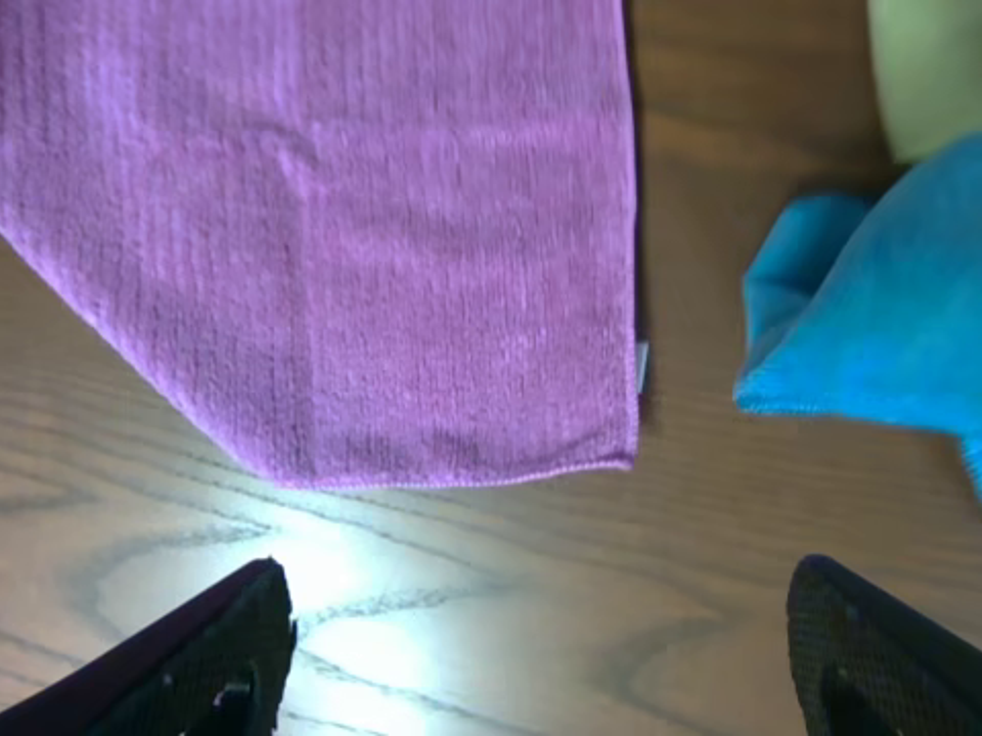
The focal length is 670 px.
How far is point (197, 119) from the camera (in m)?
0.278
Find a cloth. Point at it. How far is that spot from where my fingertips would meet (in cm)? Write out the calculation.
Where the fingertips would meet: pixel (528, 608), depth ≈ 9.5 cm
Cloth: pixel (305, 185), depth ≈ 27.5 cm
Forward = object depth − fingertip depth = 27.5 − 9.5 = 18.0 cm
Right of the fingertips ≈ -9.3 cm
Down from the fingertips ≈ -11.0 cm
Total distance = √(forward² + right² + down²) = √(18.0² + (-9.3)² + (-11.0)²) = 23.1 cm
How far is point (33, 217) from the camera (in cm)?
27.4
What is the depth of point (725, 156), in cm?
26.5
